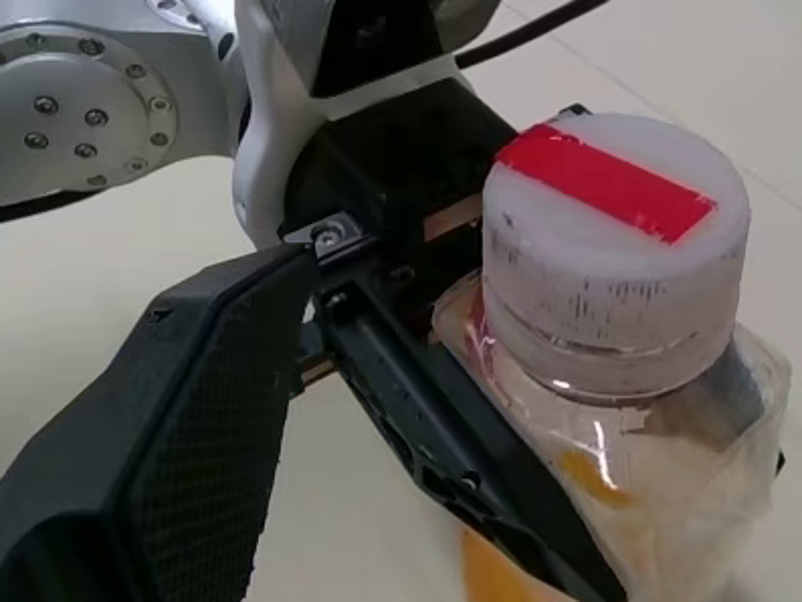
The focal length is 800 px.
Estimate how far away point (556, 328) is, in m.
0.11
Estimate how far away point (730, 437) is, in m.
0.12
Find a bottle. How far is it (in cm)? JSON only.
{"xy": [592, 324], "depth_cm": 11.0}
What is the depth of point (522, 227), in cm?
11.3
